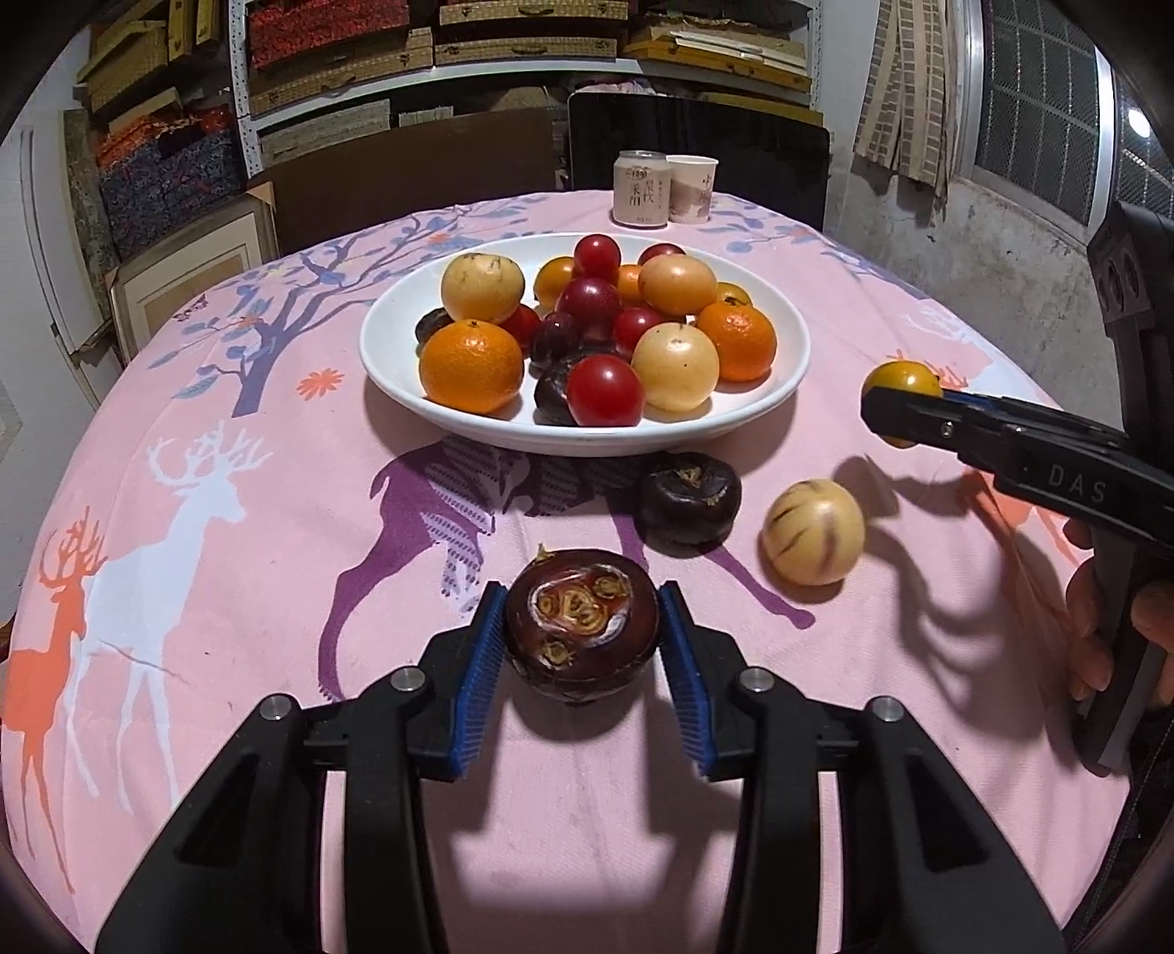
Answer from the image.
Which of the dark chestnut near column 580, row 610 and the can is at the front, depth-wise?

the dark chestnut

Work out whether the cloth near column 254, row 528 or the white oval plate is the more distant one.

The white oval plate lies farther out.

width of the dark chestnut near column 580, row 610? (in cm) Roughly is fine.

Just about 4 centimeters.

